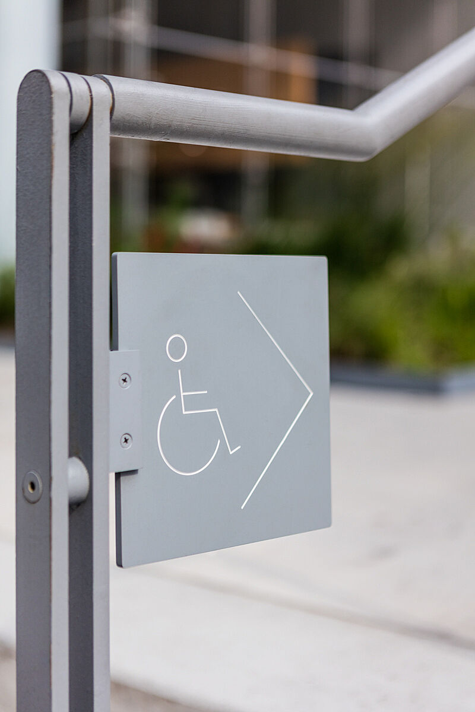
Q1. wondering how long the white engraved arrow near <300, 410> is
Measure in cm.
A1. 16.3 cm.

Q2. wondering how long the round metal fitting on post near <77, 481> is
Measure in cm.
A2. 3.0 cm.

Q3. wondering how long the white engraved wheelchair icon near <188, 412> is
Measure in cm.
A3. 9.9 cm.

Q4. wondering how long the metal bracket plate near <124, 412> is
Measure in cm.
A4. 8.0 cm.

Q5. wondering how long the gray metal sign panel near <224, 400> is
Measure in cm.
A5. 21.3 cm.

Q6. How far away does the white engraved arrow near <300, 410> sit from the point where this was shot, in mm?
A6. 1033 mm.

